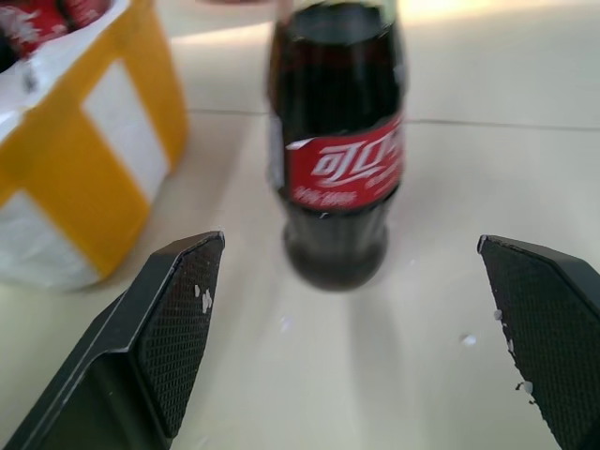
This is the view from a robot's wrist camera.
distance camera to the spot at (70, 228) (cm) = 17.5
camera range to the spot at (386, 351) (cm) = 17.4
range to the spot at (35, 291) (cm) = 20.1
the spot at (127, 239) z distance from camera (cm) = 21.5
measured depth of the spot at (367, 296) (cm) = 19.0
farther from lens, the spot at (427, 363) or the spot at (557, 406) = spot at (427, 363)
